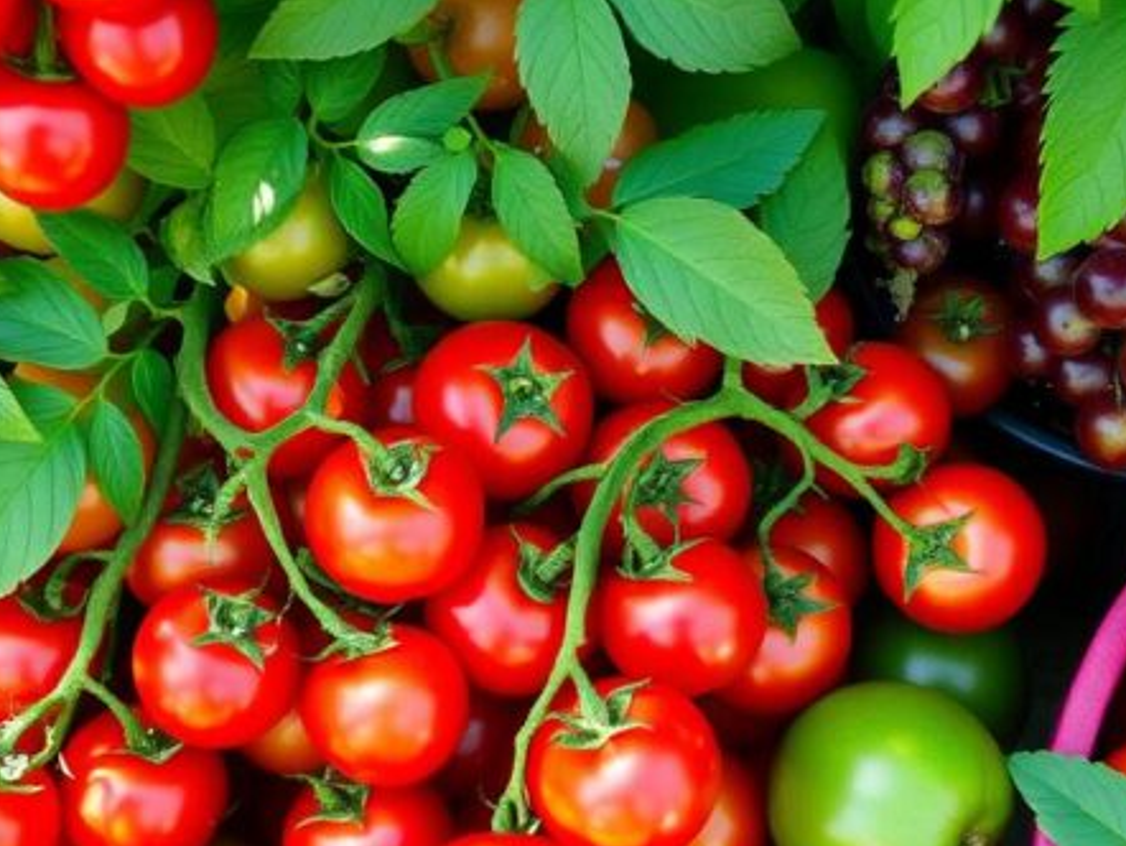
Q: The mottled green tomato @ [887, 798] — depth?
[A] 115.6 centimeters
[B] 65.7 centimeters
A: [B]
